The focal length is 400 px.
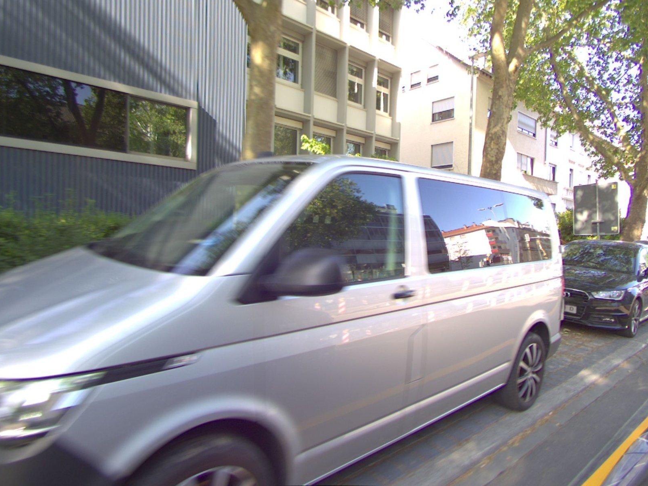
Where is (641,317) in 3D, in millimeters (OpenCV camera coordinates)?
(5067, 1147, 6383)

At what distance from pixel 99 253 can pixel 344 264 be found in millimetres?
1419

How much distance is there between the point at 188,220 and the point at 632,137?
28823mm

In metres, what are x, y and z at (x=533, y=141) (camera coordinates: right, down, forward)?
(16.09, -7.55, 30.72)

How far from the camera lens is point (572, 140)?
1414 inches

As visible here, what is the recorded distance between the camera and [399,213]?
8.05ft

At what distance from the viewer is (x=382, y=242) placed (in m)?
2.57

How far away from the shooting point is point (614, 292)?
6037 millimetres

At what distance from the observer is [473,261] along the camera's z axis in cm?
257

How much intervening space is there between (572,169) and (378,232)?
4073 centimetres

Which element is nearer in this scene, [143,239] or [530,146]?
[143,239]

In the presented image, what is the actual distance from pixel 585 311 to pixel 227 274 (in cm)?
574

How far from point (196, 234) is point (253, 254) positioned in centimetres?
164

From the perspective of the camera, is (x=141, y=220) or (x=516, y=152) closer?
(x=141, y=220)

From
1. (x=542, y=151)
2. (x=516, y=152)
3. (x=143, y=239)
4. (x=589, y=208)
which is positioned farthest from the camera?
(x=542, y=151)

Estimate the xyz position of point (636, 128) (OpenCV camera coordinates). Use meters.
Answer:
(17.72, -6.22, 22.58)

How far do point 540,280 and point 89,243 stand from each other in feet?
11.3

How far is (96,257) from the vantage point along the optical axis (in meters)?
2.09

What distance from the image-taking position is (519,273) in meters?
3.13

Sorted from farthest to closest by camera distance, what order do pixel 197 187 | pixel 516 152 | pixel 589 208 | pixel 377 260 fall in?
pixel 516 152 → pixel 589 208 → pixel 197 187 → pixel 377 260

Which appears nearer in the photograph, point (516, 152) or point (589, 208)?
point (589, 208)

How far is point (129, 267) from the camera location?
1693mm

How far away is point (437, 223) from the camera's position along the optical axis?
2.46m
